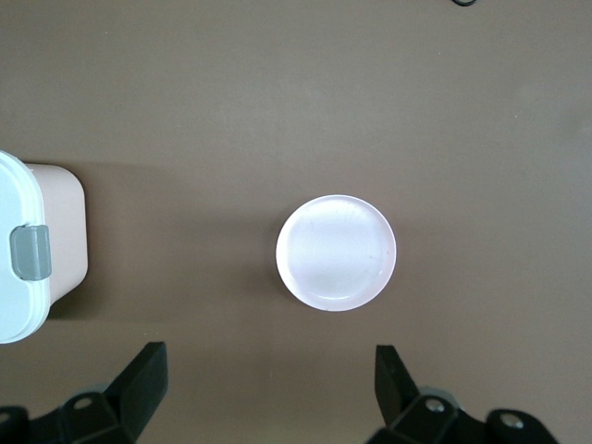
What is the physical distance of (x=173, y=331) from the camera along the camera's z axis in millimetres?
595

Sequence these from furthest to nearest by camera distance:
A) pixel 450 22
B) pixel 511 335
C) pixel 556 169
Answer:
1. pixel 511 335
2. pixel 556 169
3. pixel 450 22

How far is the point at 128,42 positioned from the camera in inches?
20.54

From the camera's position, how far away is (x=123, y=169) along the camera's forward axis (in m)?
0.55

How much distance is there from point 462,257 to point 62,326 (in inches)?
26.41

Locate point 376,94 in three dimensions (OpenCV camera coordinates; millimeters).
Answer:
(117, -193, 534)

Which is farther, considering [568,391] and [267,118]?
[568,391]

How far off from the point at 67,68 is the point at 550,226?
78.3 centimetres

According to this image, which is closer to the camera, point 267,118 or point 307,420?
point 267,118

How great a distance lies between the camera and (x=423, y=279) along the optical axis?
22.86 inches

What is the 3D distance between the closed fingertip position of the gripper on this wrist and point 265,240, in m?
0.41

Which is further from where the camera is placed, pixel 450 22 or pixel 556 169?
pixel 556 169

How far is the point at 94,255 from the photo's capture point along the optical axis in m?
0.57

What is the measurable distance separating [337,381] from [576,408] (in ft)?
1.38

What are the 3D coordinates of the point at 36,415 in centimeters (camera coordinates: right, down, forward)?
(-45.5, 33.4, 61.7)

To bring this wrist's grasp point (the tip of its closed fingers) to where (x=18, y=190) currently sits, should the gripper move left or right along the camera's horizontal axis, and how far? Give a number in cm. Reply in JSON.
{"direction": "left", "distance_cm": 30.8}

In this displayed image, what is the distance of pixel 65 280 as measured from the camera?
0.49m

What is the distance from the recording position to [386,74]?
530 millimetres

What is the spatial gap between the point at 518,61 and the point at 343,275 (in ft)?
1.36

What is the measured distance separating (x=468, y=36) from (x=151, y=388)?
59.7 cm

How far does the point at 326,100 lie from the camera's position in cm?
53.5

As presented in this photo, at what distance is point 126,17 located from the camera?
1.693 ft

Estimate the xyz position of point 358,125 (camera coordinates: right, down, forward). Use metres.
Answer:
(0.091, -0.149, 0.541)

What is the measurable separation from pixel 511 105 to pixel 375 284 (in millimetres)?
343

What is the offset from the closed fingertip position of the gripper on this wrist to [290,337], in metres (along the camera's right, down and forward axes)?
(-0.002, 0.129, 0.432)

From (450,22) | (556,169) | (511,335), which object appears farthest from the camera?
(511,335)

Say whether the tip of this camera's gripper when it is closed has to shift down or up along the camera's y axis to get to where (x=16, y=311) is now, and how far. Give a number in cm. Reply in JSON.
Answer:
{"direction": "down", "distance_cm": 4.6}
